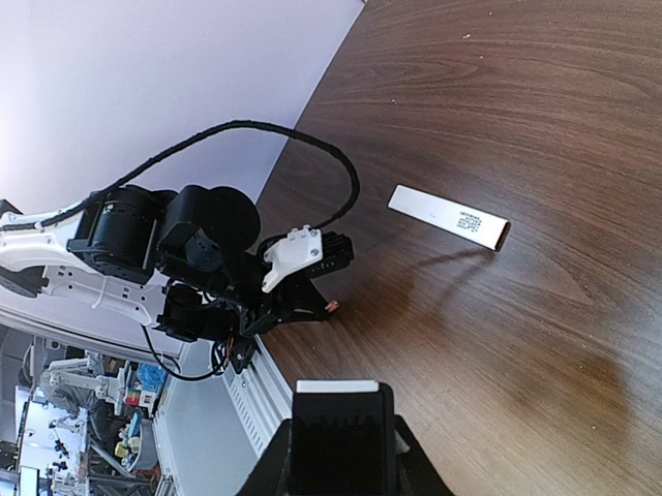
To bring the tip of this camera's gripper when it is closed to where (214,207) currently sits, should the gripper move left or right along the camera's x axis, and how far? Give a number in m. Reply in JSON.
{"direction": "left", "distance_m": 0.097}

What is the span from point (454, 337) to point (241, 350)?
376mm

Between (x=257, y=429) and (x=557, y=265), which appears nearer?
(x=557, y=265)

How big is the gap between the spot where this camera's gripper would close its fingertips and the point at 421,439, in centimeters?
23.1

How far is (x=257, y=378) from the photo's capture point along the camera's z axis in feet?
1.65

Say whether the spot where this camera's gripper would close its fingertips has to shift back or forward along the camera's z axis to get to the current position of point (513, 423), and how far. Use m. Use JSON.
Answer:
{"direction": "forward", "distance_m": 0.129}

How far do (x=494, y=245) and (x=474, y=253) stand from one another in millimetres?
23

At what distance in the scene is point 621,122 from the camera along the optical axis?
0.706 feet

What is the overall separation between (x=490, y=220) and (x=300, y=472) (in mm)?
282

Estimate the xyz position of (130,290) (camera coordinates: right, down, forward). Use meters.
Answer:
(-0.305, 0.067, 0.458)

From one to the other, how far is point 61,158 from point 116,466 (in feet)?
11.11

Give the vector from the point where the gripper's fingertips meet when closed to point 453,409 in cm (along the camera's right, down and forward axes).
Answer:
(9.8, 8.5, 17.3)

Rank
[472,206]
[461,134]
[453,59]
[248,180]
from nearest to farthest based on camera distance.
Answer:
[472,206] → [461,134] → [453,59] → [248,180]

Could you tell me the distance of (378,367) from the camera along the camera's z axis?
34.3 centimetres

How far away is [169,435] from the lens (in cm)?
73.7

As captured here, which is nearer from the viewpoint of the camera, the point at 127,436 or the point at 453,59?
the point at 453,59

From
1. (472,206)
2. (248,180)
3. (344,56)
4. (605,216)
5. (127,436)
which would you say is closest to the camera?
(605,216)

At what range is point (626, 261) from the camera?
0.19 meters

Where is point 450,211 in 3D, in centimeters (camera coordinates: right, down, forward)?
(11.3, -3.4, 33.3)

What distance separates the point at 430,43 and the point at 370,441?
521 mm

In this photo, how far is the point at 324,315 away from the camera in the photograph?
417 millimetres

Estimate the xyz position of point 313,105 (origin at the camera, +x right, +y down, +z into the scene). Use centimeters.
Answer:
(-4.4, -27.8, 65.9)

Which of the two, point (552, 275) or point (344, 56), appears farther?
point (344, 56)

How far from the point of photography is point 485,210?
0.30m

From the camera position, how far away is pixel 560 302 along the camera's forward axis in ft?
0.74

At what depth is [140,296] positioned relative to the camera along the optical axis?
1.537ft

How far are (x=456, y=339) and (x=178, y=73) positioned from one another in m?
0.67
